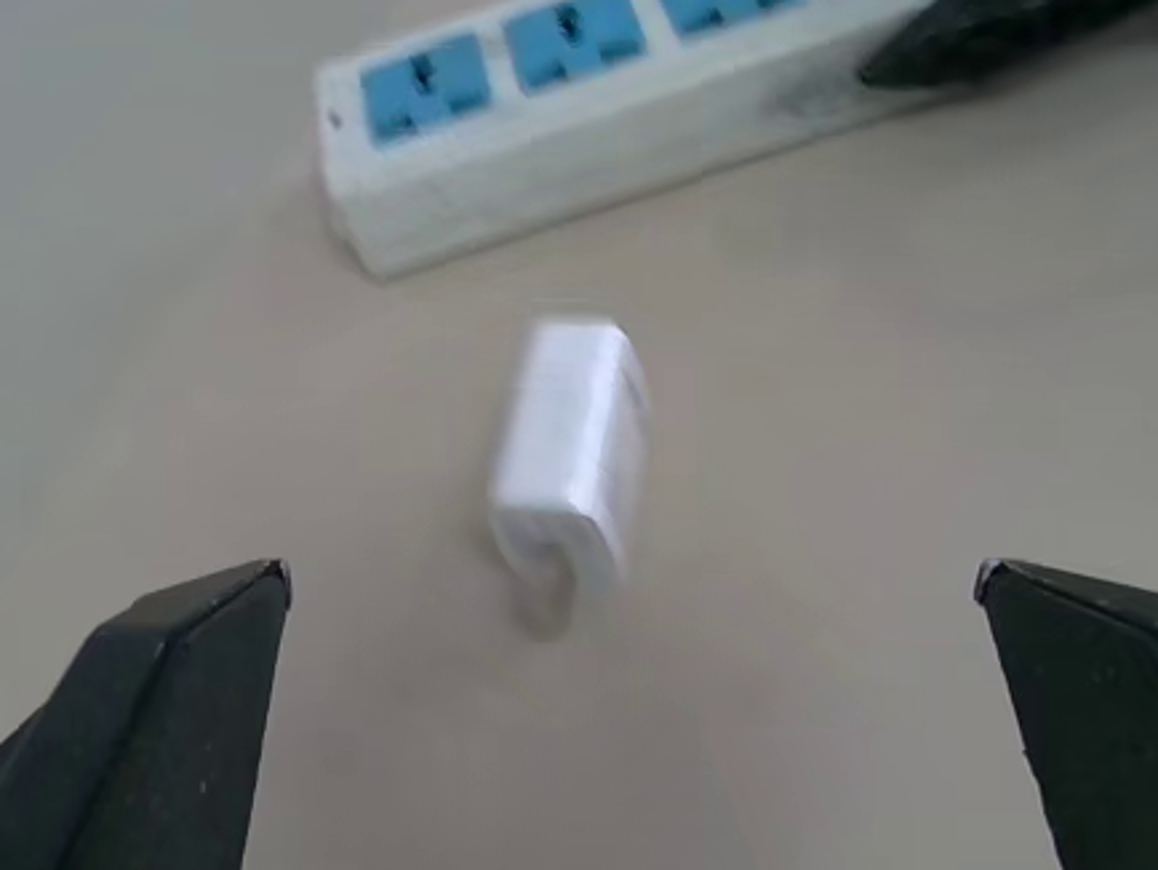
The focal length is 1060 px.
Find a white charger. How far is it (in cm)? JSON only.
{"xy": [569, 463], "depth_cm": 19.2}
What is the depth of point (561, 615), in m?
0.212
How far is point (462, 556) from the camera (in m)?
0.226
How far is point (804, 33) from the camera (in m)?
0.248
